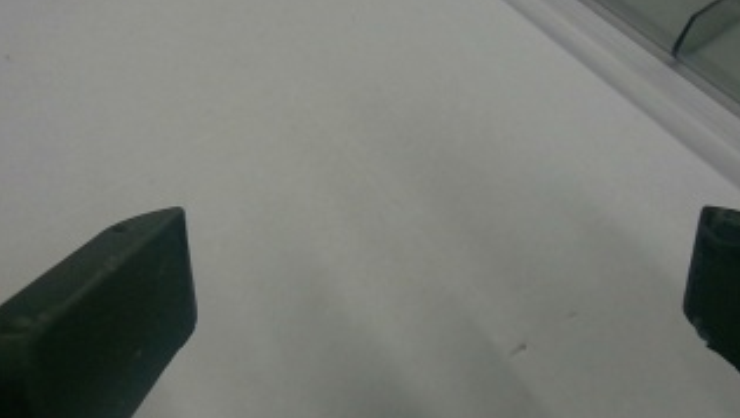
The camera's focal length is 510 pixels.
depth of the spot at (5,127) 19.3 cm
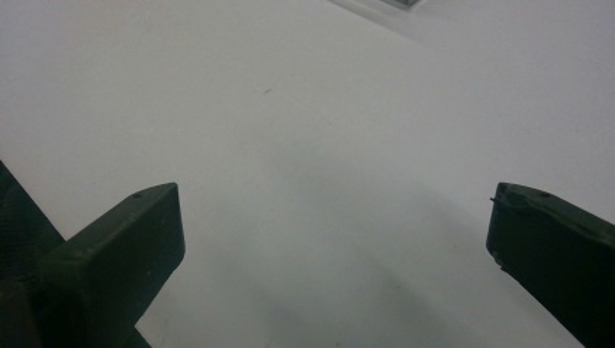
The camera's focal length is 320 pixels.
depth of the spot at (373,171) 15.2 cm
